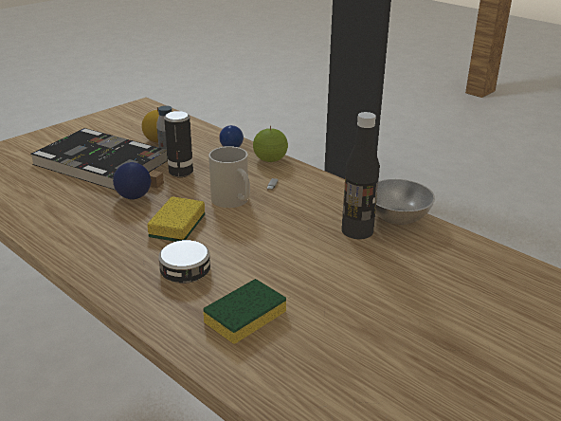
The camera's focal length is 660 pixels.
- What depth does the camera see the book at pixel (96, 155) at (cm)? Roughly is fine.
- Estimated at 144 centimetres.
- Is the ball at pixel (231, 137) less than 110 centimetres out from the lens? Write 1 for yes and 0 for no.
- 0
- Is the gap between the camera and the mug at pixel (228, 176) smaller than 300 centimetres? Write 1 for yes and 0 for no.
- 1
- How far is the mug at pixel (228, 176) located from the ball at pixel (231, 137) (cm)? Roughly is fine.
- roughly 26 centimetres
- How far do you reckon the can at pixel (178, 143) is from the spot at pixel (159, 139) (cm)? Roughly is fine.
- Close to 12 centimetres.
